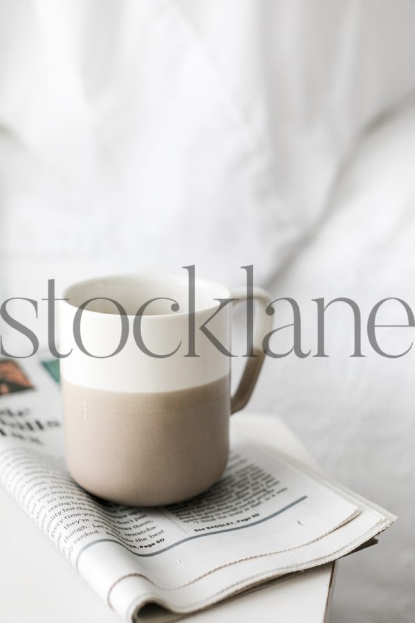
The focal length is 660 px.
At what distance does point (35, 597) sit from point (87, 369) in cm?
12

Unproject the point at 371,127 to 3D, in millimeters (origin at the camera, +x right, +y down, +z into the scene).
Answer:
(170, -190, 684)

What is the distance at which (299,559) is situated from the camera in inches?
13.9

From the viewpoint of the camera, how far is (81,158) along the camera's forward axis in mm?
727

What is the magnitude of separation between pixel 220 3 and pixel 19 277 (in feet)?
1.25

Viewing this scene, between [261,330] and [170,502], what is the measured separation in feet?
0.44

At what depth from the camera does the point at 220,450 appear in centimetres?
42

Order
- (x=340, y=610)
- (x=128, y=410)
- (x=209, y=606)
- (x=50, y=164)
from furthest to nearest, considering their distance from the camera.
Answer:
(x=50, y=164) > (x=340, y=610) > (x=128, y=410) > (x=209, y=606)

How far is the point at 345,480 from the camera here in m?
0.65

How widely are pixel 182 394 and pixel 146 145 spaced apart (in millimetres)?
386

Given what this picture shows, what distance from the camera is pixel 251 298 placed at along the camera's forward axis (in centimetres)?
44

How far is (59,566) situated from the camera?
361mm

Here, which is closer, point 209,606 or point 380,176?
point 209,606

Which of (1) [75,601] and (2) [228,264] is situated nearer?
(1) [75,601]

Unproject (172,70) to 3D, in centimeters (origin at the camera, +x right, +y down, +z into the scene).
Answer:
(-4, -24, 67)

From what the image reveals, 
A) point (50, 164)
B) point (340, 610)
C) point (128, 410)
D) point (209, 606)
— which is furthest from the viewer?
point (50, 164)

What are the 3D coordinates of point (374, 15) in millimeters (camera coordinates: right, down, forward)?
(162, -286, 641)

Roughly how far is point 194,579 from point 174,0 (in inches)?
21.1

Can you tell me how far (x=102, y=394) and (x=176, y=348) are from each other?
0.05m

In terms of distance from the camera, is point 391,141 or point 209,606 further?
point 391,141

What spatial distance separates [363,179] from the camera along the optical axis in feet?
2.16

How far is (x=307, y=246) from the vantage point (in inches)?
26.3

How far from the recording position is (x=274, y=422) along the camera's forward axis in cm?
56
